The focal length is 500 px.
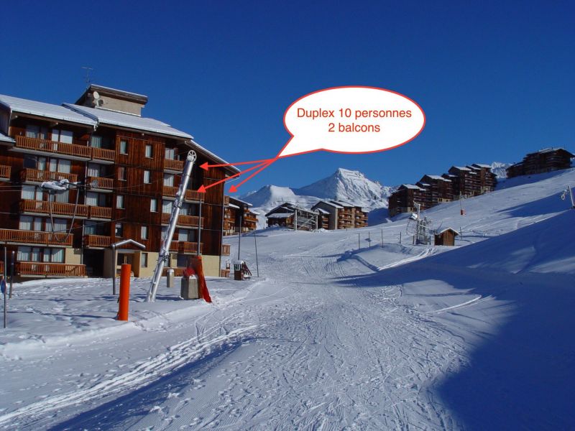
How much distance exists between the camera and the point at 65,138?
120ft

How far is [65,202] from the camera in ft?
118

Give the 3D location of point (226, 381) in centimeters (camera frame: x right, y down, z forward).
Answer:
(-99, 266, 797)

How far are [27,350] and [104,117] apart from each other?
103ft

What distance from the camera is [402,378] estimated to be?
26.5 feet

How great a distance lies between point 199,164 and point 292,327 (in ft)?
105

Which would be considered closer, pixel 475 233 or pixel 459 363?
pixel 459 363

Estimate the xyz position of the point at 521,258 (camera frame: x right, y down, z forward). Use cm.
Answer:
(953, 177, 2022)

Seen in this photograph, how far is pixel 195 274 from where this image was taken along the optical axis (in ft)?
68.2

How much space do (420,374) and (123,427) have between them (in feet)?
15.9

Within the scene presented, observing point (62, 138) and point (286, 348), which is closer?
point (286, 348)

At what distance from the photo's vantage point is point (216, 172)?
150ft

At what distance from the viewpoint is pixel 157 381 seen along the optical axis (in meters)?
8.49

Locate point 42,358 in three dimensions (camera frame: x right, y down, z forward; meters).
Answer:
(-5.20, 3.02, 10.52)

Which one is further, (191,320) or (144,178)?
(144,178)

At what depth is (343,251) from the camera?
6203 centimetres

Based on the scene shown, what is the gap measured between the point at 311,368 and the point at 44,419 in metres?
4.32

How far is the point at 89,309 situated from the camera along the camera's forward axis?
1678 centimetres

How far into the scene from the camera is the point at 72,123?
117 feet

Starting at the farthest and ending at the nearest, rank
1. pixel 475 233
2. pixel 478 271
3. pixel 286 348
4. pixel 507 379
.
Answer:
1. pixel 475 233
2. pixel 478 271
3. pixel 286 348
4. pixel 507 379

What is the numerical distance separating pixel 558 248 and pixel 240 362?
1491cm

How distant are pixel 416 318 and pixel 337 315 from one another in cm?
262

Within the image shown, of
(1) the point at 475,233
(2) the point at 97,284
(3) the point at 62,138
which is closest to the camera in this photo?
(2) the point at 97,284
